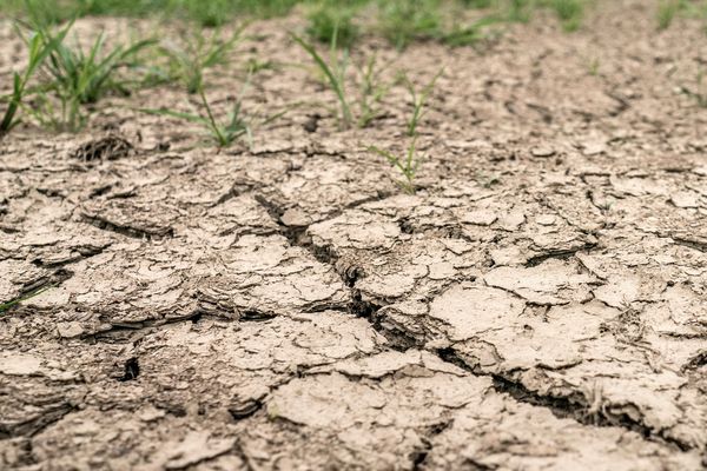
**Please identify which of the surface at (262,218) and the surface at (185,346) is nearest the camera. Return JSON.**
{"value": "surface at (185,346)"}

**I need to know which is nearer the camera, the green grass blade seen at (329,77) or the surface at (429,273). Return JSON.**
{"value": "surface at (429,273)"}

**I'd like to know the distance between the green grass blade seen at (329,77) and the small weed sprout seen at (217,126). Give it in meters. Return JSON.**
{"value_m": 0.102}

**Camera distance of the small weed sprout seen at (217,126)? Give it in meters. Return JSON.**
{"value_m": 0.974}

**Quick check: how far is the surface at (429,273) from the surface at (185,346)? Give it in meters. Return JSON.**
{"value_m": 0.175}

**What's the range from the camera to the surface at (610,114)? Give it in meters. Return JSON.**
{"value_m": 1.029}

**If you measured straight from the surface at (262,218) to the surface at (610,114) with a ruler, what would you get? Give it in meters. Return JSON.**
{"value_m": 0.346}

